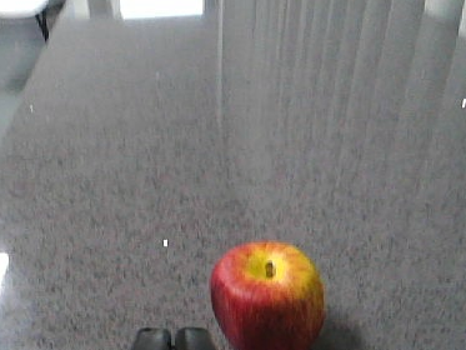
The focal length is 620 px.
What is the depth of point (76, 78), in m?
0.863
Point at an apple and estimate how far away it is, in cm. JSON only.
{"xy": [267, 294], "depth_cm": 36.0}
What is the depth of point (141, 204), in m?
0.567
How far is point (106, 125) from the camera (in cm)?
72.2
